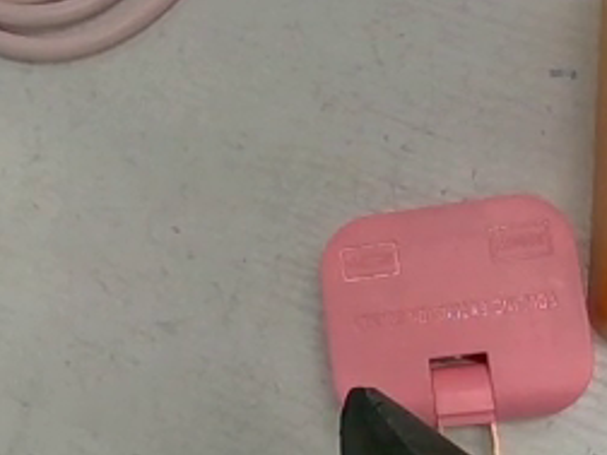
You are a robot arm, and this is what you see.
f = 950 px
(1) Sliding the pink adapter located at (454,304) straight sideways out of the frame, which way is the shorter trip, left or right?
Solution: Right
(2) If the pink adapter were slid sideways to the farther side edge of the photo, which edge would it reach, right or left?
Solution: Left
